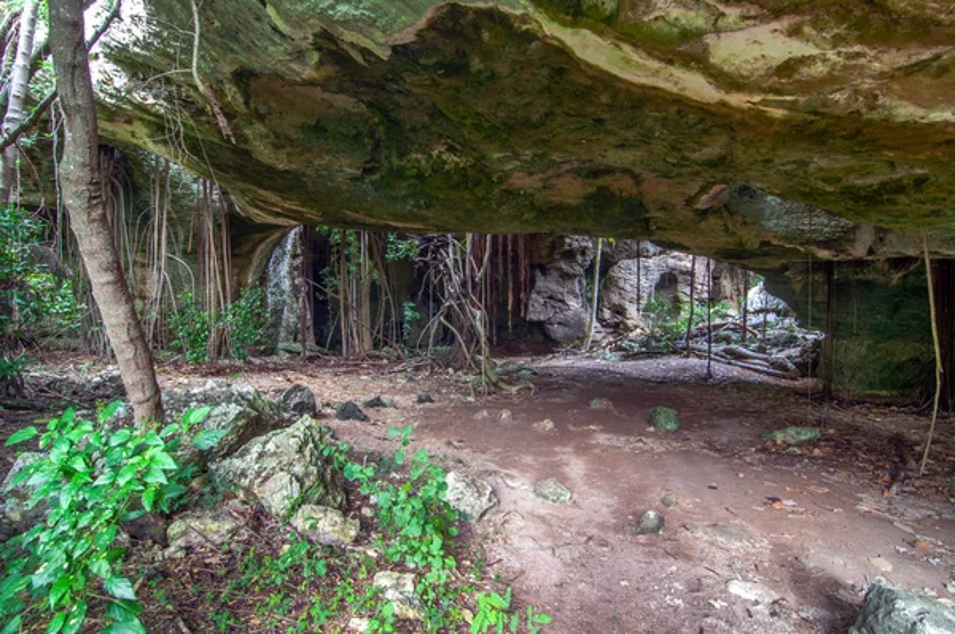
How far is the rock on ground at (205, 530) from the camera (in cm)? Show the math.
Edges: (166, 536), (243, 521)
Actual size ≈ 29.4 cm
Size in the image = sqrt((243 - 166)^2 + (536 - 521)^2) = 78 px
Focal length ≈ 480 px
Depth = focal length * actual size / size in the image = 480 * 29.4 / 78 = 180.9 cm
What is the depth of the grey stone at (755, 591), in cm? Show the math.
Edges: (726, 586), (779, 597)
Actual size ≈ 21.9 cm
Size in the image = sqrt((779 - 726)^2 + (597 - 586)^2) = 54 px
Depth = focal length * actual size / size in the image = 480 * 21.9 / 54 = 194.7 cm
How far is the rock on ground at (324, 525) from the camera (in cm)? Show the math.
Edges: (294, 513), (357, 537)
Actual size ≈ 27.3 cm
Size in the image = sqrt((357 - 294)^2 + (537 - 513)^2) = 67 px
Depth = focal length * actual size / size in the image = 480 * 27.3 / 67 = 195.6 cm
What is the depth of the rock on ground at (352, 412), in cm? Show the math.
Edges: (335, 415), (368, 417)
Actual size ≈ 24.7 cm
Size in the image = sqrt((368 - 335)^2 + (417 - 415)^2) = 33 px
Depth = focal length * actual size / size in the image = 480 * 24.7 / 33 = 359.3 cm
